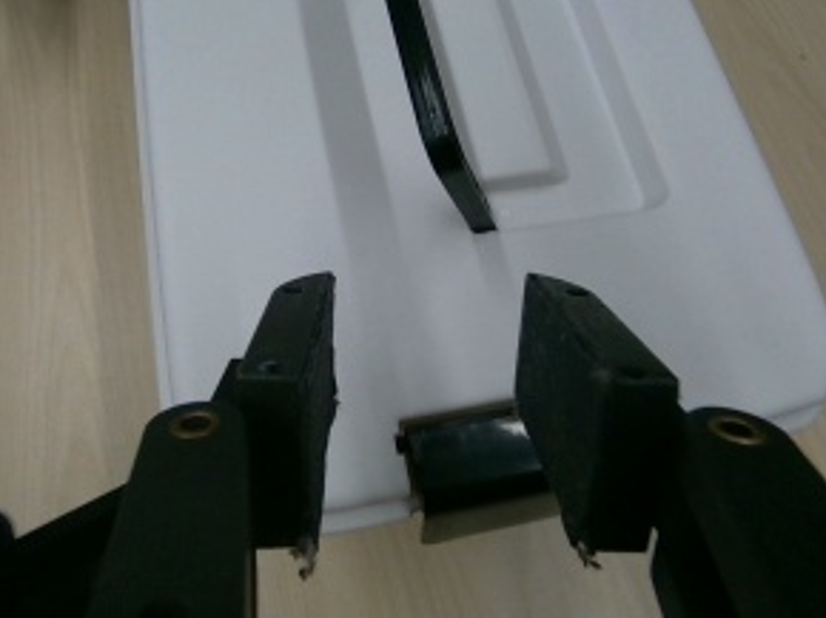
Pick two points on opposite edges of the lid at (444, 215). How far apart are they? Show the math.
Actual size: about 17.3 cm
Endpoints: (150, 240), (777, 188)
Size in the image = sqrt((777 - 150)^2 + (240 - 188)^2) = 629 px
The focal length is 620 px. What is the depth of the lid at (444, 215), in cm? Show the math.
Depth = focal length * actual size / size in the image = 620 * 17.3 / 629 = 17.1 cm
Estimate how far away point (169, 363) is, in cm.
15.0
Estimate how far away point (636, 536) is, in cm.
7.8
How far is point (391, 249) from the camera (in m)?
0.161
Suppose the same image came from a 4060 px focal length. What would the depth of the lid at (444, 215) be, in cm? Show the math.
Depth = focal length * actual size / size in the image = 4060 * 17.3 / 629 = 111.7 cm
